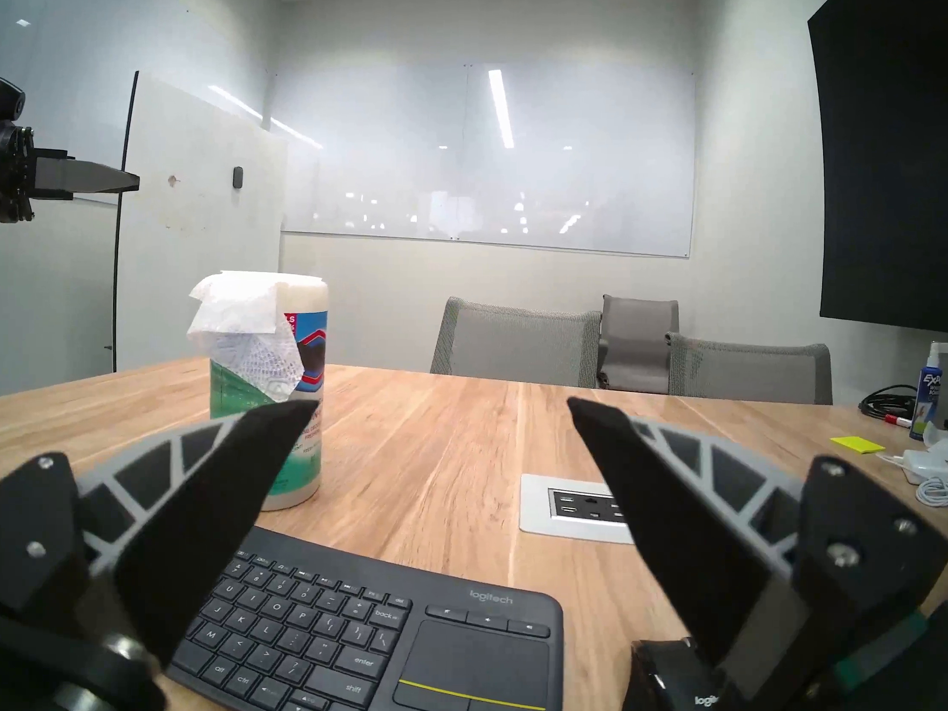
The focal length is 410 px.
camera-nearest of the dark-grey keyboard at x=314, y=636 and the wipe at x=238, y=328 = the dark-grey keyboard
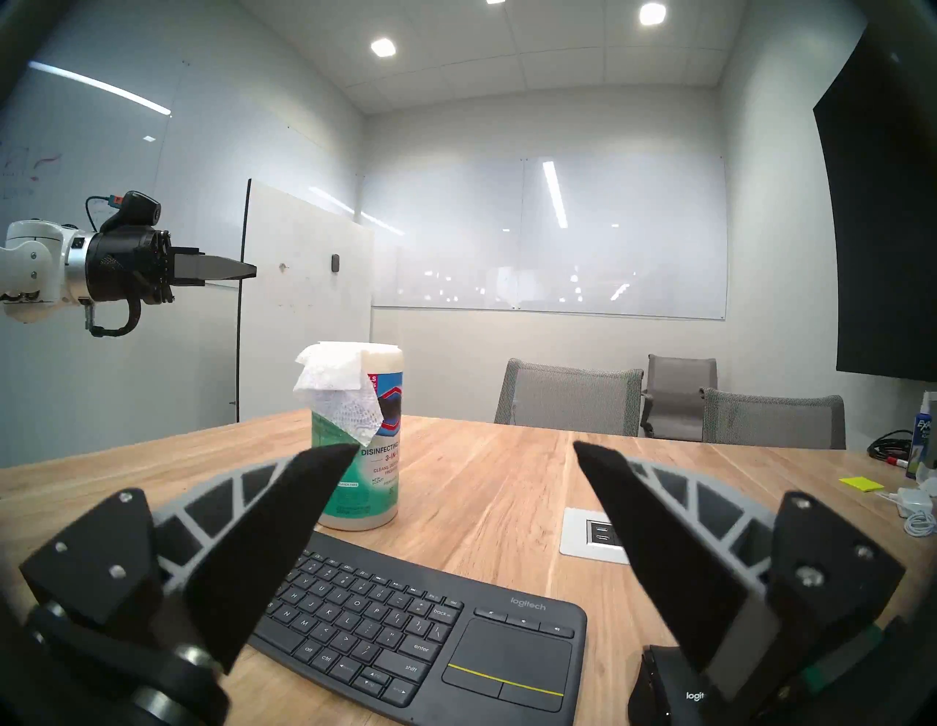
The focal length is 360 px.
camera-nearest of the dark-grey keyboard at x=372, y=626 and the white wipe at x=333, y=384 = the dark-grey keyboard
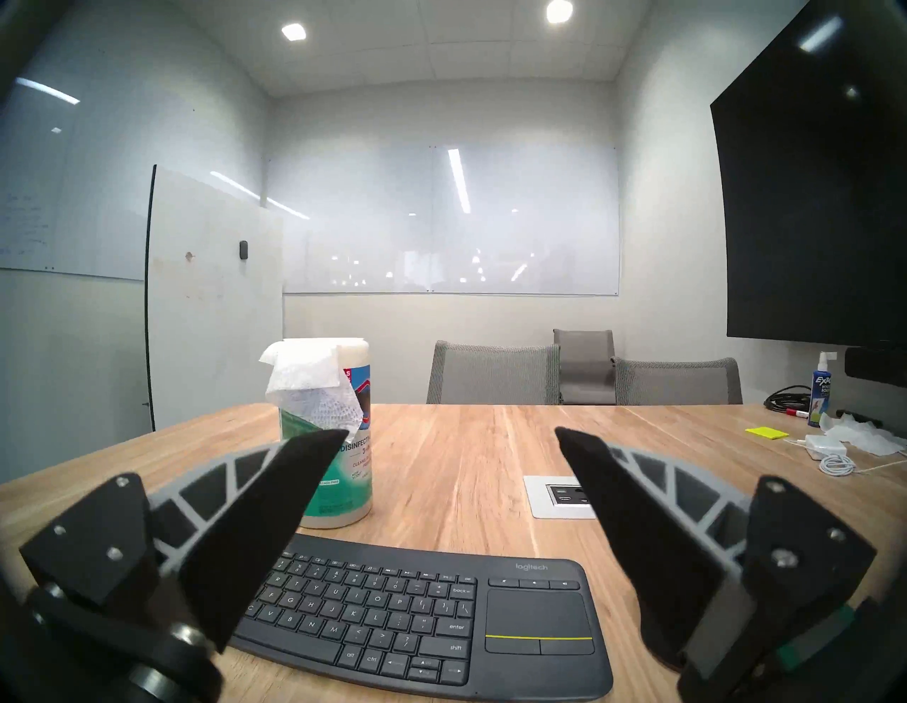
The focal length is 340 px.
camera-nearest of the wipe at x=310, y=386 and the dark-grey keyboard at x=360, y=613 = the dark-grey keyboard
